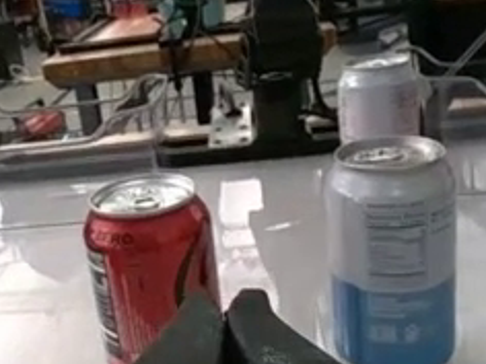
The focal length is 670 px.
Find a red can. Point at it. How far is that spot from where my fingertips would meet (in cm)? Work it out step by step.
Where the fingertips would meet: pixel (227, 328), depth: about 11.0 cm
Red can: pixel (149, 219), depth: about 31.9 cm
Forward = object depth - fingertip depth = 31.9 - 11.0 = 20.9 cm
Right of the fingertips: about -1.8 cm
Down from the fingertips: about -1.6 cm
Distance = sqrt(forward^2 + right^2 + down^2) = sqrt(20.9^2 + (-1.8)^2 + (-1.6)^2) = 21.0 cm
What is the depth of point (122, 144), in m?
0.794
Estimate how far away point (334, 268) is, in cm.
35.9
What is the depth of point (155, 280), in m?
0.322
